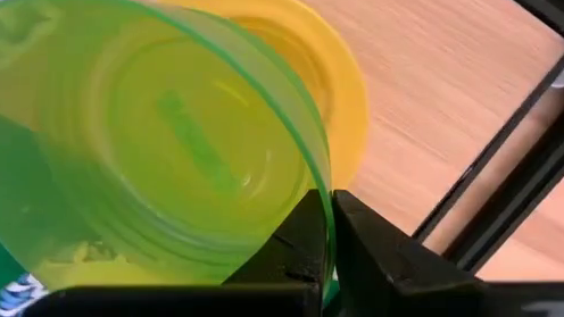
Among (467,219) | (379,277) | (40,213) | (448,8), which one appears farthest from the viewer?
(467,219)

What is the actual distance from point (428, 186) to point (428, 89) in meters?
0.066

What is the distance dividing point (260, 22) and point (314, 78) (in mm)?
44

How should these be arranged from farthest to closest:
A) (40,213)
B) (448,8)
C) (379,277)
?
1. (448,8)
2. (40,213)
3. (379,277)

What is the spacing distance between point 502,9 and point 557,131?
0.462 feet

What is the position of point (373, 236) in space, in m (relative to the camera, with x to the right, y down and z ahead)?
(0.018, 0.016, 0.074)

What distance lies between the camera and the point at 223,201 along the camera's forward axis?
0.540 feet

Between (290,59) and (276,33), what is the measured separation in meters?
0.016

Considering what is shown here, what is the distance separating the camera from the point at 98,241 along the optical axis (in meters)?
0.155

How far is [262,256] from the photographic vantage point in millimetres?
69

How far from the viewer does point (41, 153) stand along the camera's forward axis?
0.483ft

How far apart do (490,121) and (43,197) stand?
24.1 cm

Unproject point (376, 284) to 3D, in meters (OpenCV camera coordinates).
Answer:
(0.016, 0.022, 0.063)

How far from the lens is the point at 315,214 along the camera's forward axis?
0.088 meters

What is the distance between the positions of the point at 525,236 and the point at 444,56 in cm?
19.3

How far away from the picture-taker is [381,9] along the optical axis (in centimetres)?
20.3

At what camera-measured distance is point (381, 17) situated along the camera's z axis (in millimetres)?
204

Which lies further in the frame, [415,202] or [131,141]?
[415,202]

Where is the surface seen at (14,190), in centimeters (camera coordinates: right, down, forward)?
(-9.8, 1.2, 14.1)

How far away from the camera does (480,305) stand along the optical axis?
0.035 metres

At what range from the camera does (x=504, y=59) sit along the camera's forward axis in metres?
0.212

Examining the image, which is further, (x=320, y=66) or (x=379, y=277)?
(x=320, y=66)

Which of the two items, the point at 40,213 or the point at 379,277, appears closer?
the point at 379,277
